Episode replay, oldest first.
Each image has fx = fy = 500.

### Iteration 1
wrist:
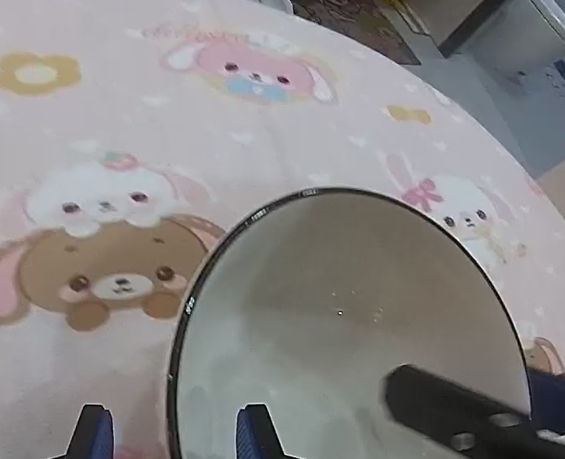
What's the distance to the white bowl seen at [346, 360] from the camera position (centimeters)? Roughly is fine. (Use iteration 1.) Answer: 16 cm.
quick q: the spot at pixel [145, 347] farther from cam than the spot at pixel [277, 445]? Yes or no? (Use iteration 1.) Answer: Yes.

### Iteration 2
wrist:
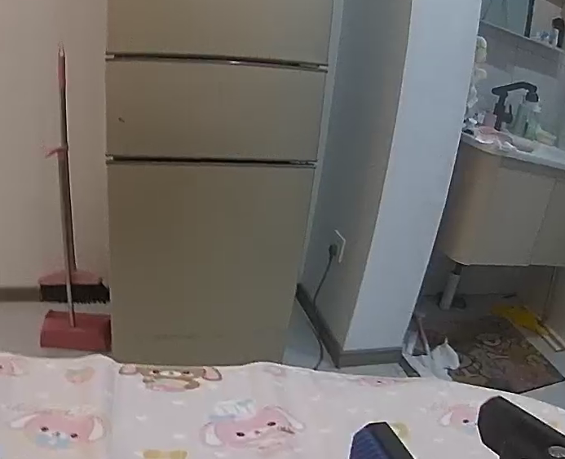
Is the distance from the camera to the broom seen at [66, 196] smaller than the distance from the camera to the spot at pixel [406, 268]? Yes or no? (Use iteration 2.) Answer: Yes.
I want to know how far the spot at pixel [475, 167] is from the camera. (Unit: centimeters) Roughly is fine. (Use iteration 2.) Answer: 153 cm.
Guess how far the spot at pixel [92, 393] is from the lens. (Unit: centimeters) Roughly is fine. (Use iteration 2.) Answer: 40 cm.
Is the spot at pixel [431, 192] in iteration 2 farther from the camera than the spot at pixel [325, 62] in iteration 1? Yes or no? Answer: Yes.
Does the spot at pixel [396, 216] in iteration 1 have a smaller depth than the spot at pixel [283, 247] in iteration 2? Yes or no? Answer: Yes.
